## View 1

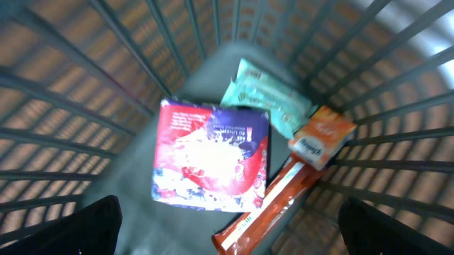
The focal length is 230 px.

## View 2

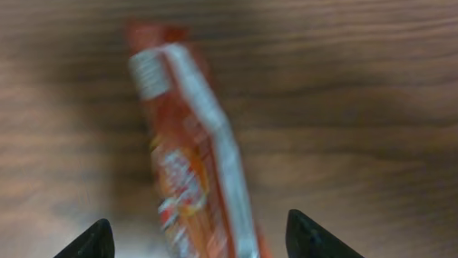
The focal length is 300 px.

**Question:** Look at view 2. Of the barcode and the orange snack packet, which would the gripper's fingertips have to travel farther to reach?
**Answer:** the barcode

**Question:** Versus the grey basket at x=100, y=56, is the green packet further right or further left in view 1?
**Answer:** right

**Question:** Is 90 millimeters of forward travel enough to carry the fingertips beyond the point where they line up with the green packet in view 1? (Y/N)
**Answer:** N

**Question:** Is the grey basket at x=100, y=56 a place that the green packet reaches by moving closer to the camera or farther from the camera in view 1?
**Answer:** closer

